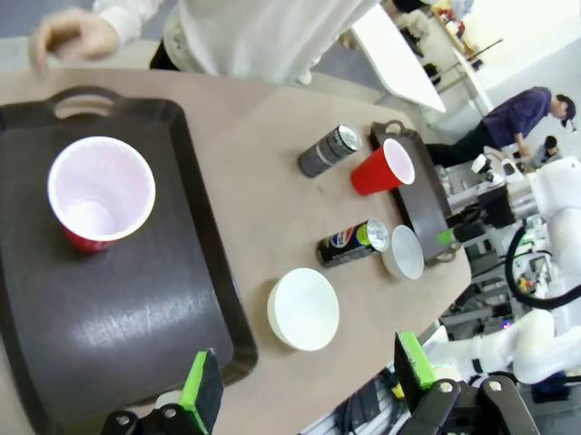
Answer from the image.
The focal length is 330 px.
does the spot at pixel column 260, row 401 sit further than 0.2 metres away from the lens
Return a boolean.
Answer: true
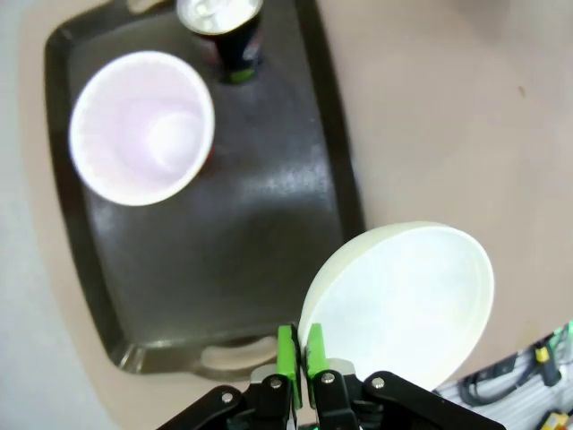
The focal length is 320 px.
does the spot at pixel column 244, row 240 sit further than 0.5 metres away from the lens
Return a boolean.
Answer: false
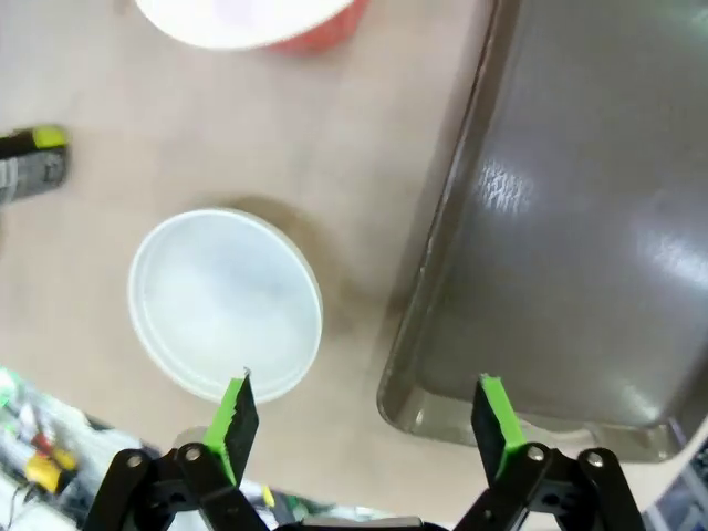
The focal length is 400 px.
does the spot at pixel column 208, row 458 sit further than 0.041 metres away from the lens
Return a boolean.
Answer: true
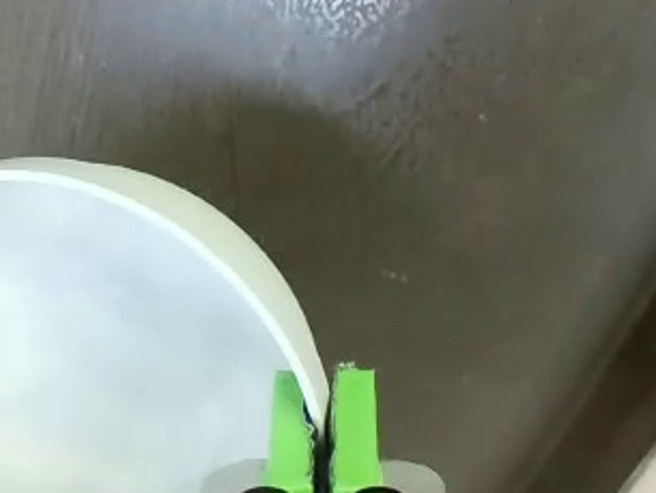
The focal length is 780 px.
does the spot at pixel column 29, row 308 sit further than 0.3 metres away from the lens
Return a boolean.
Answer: false
